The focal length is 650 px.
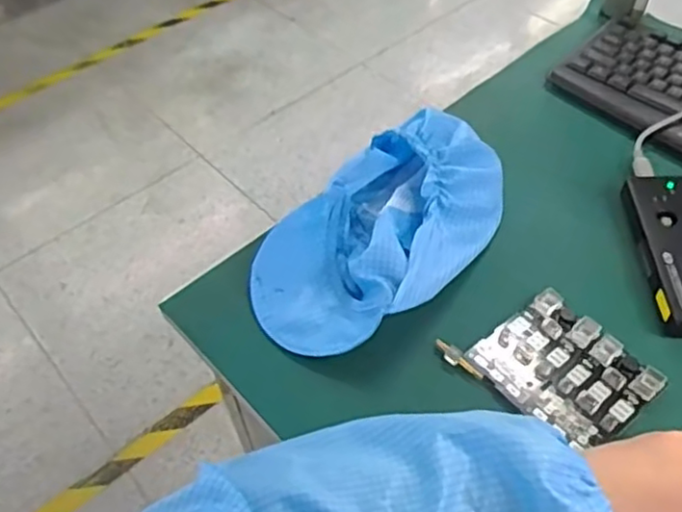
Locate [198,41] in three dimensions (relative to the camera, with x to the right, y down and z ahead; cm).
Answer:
(-42.9, -64.8, 196.5)

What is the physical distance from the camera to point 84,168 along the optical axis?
1738 mm

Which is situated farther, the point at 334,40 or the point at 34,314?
the point at 334,40

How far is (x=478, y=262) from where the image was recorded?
21.70 inches

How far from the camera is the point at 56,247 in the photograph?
61.11 inches

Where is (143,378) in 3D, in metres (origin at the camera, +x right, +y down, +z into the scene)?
(-0.411, 0.255, 1.351)

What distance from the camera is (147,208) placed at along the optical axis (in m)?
1.616

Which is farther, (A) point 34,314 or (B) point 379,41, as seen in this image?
(B) point 379,41

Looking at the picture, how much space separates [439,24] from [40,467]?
1.679m

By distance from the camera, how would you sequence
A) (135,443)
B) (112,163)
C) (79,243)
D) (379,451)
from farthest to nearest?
(112,163) → (79,243) → (135,443) → (379,451)

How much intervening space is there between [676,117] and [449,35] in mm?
1545

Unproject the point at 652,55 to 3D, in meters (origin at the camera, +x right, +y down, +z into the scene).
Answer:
(0.327, -0.211, 0.684)

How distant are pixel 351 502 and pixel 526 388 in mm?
169

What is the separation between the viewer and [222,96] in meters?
1.897

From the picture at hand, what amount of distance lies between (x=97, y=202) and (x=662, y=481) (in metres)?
1.531

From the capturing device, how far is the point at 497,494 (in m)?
0.387

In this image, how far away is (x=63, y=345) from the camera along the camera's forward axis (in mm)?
1395

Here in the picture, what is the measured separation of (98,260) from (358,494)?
1.292 m

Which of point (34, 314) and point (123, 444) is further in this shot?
point (34, 314)

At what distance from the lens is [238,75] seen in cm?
192.7

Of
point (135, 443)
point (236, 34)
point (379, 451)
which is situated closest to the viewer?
point (379, 451)

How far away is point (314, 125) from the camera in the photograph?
70.53 inches

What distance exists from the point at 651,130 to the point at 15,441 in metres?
1.215
